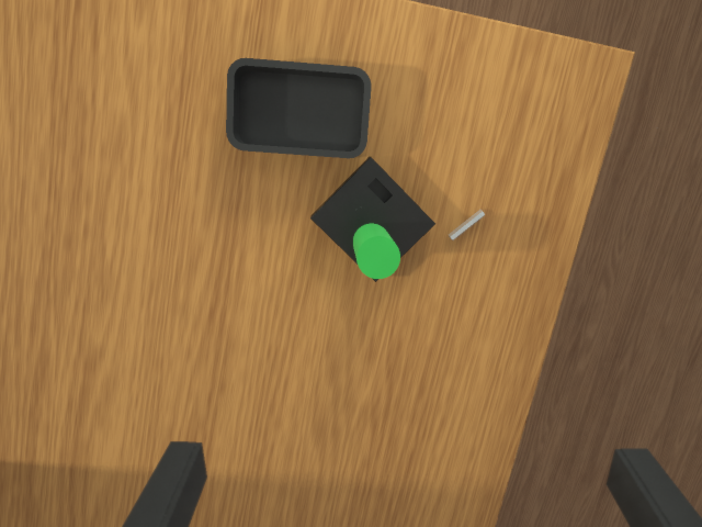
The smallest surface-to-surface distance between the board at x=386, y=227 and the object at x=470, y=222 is 1.7 cm.
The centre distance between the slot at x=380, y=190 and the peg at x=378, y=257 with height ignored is 3.8 cm.
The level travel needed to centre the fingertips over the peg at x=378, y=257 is 1.5 cm.
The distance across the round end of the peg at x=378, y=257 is 2.7 cm.
